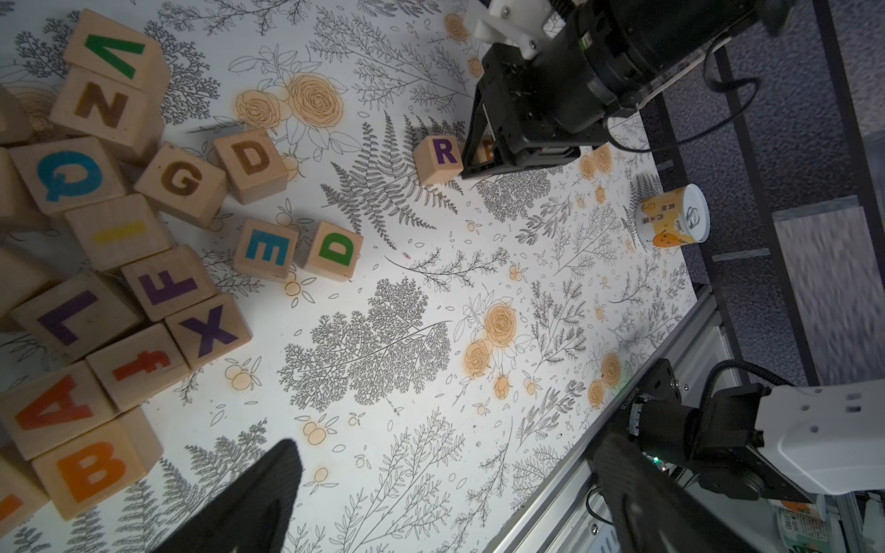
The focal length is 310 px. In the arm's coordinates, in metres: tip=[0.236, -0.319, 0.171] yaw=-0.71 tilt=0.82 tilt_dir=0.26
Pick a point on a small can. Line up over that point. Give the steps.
Small can: pixel (673, 218)
Going straight down, the gripper lands at: (335, 384)
Offset right in the picture ≈ 0.405 m
Offset up in the picture ≈ 0.173 m
Picture right, in the arm's axes = (cos(yaw), sin(yaw)) = (cos(-0.71), sin(-0.71)) = (0.758, -0.652)
Picture up, in the arm's axes = (-sin(yaw), cos(yaw)) = (0.652, 0.758)
Move = offset right × picture right + offset up × picture up = 0.405 × (0.758, -0.652) + 0.173 × (0.652, 0.758) = (0.420, -0.133) m
New position = tip + move = (0.236, -0.319) + (0.420, -0.133) = (0.656, -0.452) m
Length of the move = √(0.420² + (-0.133)²) = 0.441 m
Lined up before the move (within 0.02 m)? 0.441 ≥ 0.02, so no
